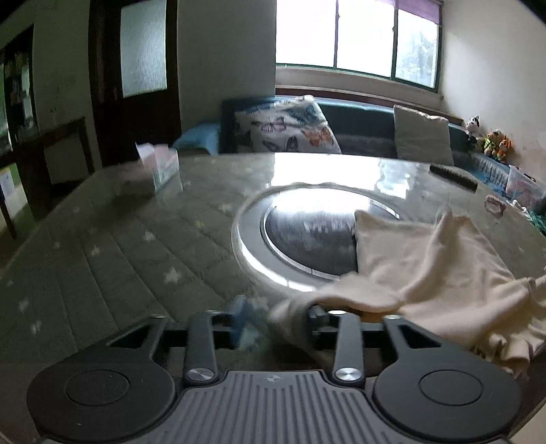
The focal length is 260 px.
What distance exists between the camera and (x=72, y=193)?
472 mm

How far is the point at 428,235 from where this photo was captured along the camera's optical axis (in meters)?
0.334

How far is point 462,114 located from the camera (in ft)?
6.521

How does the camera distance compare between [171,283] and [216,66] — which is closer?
[171,283]

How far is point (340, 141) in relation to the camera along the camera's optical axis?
6.025 ft

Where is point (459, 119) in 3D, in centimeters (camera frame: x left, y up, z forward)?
(-198.9, 131.6, 201.6)

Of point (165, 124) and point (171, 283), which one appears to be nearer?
point (171, 283)

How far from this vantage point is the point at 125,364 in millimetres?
59

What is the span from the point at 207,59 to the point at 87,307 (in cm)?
201.0

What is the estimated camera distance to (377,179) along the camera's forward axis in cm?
53.8

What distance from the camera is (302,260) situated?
1.043 feet

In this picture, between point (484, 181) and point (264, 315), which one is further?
point (484, 181)

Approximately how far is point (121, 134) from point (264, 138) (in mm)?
1563

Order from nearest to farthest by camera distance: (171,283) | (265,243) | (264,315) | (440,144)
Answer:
(264,315), (171,283), (265,243), (440,144)

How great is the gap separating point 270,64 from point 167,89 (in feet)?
2.893

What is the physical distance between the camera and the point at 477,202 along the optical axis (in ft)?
1.614

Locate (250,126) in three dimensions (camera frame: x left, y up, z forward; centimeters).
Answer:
(17.8, 72.2, 151.7)

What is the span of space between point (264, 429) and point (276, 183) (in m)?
0.474

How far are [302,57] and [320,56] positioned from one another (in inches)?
7.78

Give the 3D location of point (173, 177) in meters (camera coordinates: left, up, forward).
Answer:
(0.231, 0.137, 0.518)

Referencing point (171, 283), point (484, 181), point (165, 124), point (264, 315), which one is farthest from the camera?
point (165, 124)

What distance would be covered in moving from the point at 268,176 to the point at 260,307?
13.30 inches

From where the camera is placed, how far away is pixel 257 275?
291 mm
